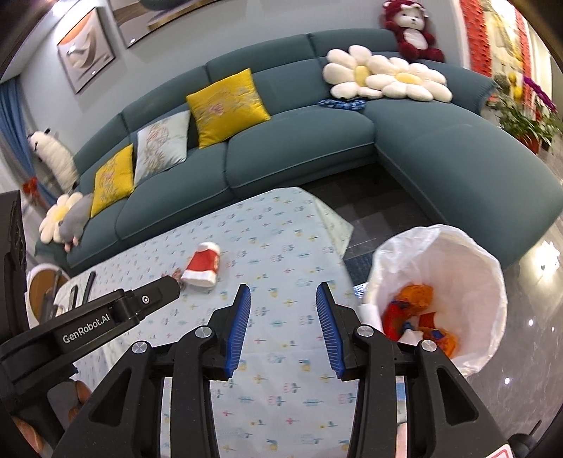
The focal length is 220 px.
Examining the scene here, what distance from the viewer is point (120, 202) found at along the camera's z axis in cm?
106.5

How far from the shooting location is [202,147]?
3.691 feet

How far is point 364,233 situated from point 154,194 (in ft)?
3.377

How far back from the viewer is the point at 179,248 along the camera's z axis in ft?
1.705

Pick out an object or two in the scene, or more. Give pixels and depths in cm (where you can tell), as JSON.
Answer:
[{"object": "small red-and-white Santa hat", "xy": [205, 264], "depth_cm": 41.1}, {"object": "teal corner sofa", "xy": [298, 159], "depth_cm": 86.9}, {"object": "red plush bear", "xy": [407, 28]}, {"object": "white bag", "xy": [468, 282]}]

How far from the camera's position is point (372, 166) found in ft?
3.823

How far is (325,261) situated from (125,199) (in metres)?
1.286

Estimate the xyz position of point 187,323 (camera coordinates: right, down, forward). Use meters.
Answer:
(-0.184, 0.166, 0.368)

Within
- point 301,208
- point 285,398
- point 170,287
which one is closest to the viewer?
point 170,287

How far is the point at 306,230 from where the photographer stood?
43.7 centimetres

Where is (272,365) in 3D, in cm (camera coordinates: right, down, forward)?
(-1.5, 18.9, 28.0)

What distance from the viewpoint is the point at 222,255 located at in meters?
0.458

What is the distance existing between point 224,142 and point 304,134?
1.640 feet

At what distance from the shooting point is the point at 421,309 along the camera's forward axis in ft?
1.325

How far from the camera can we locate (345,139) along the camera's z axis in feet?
2.765

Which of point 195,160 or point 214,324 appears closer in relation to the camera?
point 214,324

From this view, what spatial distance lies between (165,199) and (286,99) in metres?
0.899
